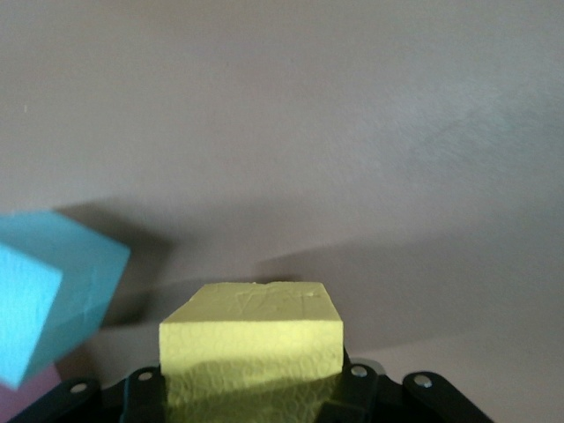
From the camera's viewpoint, the farther of the spot at pixel x=327, y=363 and the spot at pixel x=356, y=151 is the spot at pixel x=356, y=151.
The yellow block seen at x=251, y=339 sits ten centimetres from the camera.
The extra depth of the spot at pixel x=259, y=62 over the spot at pixel x=337, y=384 is nine centimetres.
Between the spot at pixel x=42, y=321 and the spot at pixel x=333, y=25, the one that lies farther from the camera is the spot at pixel x=333, y=25.
The spot at pixel x=122, y=76 sits twenty centimetres from the camera.
